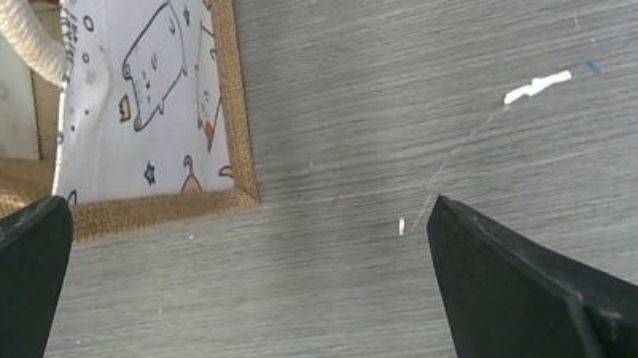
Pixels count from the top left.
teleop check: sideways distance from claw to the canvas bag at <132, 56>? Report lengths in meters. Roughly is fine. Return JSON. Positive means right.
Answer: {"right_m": -0.04}
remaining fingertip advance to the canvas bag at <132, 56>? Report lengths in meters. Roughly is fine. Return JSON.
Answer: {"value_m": 0.08}
